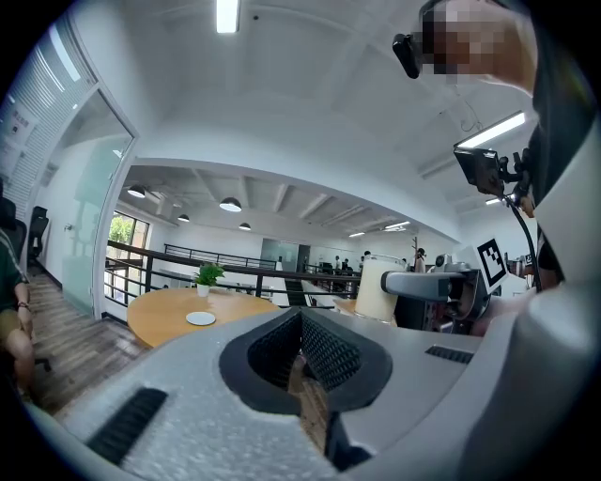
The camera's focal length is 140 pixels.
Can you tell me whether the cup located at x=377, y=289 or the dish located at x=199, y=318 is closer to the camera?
Pretty sure it's the cup.

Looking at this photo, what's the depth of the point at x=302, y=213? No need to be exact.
Estimated at 7.0 metres.

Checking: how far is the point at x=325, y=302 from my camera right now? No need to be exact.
Its depth is about 4.9 metres.

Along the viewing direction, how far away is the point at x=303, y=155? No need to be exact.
Maybe 1.9 metres.

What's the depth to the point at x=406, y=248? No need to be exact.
I'd say 5.4 metres.

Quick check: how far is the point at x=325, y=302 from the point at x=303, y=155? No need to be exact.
Estimated: 4.7 metres.

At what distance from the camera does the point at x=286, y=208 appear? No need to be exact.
7.0 metres from the camera.

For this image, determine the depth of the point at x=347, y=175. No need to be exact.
2.0 metres, roughly.

